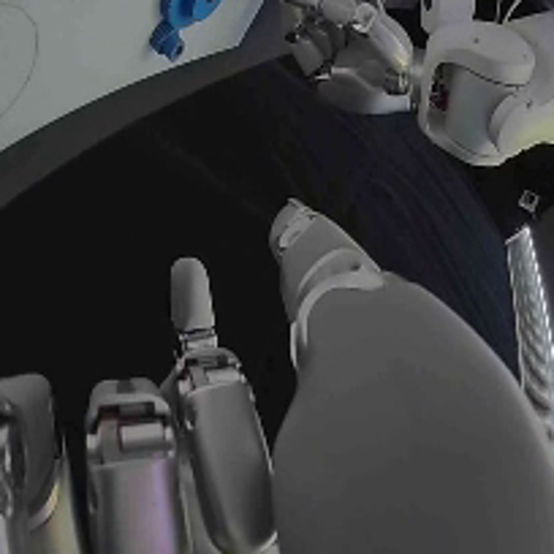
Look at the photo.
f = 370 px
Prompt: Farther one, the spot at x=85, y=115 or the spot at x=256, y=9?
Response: spot at x=256, y=9

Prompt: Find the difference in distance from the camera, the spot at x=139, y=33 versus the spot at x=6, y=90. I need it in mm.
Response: 77

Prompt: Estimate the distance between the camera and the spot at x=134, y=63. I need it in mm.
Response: 265

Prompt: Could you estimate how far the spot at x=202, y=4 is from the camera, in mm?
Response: 244

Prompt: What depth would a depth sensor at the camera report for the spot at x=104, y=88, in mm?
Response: 254

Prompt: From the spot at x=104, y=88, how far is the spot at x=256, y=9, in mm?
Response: 198

